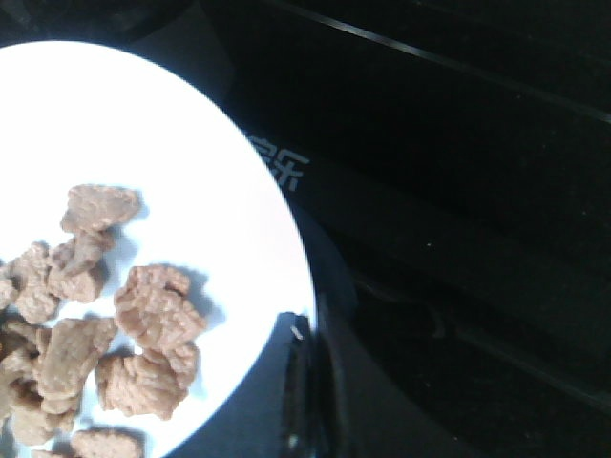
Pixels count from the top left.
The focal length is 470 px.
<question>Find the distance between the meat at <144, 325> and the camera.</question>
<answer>About 13.6 centimeters.</answer>
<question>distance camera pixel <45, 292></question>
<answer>About 14.4 centimeters.</answer>
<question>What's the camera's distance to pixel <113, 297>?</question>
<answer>About 14.2 centimeters.</answer>
